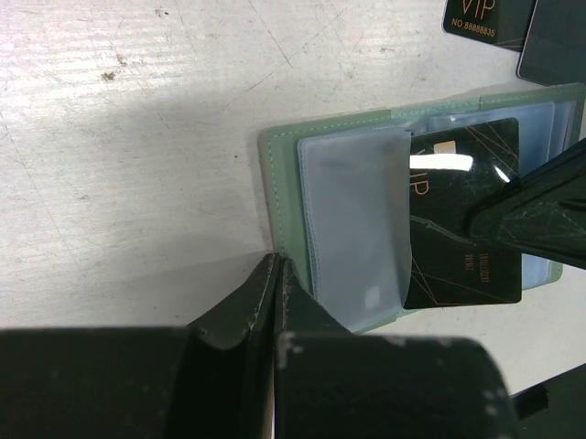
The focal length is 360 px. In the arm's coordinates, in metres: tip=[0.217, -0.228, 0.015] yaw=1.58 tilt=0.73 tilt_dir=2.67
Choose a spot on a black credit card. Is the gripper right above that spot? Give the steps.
Black credit card: pixel (493, 22)
Where the gripper would land: (276, 262)
Error right in the picture ≈ 0.101 m
Error up in the picture ≈ 0.101 m
Picture right, in the arm's axes = (cos(yaw), sin(yaw)) = (cos(1.58), sin(1.58)) = (-0.009, 1.000)
Picture up, in the arm's axes = (-sin(yaw), cos(yaw)) = (-1.000, -0.009)
Move = error right × picture right + error up × picture up = 0.101 × (-0.009, 1.000) + 0.101 × (-1.000, -0.009) = (-0.102, 0.100) m
New position = tip + move = (0.217, -0.228) + (-0.102, 0.100) = (0.115, -0.128) m
Distance to move = √((-0.102)² + 0.100²) = 0.143 m
Lined up (within 0.02 m)? 0.143 ≥ 0.02, so no
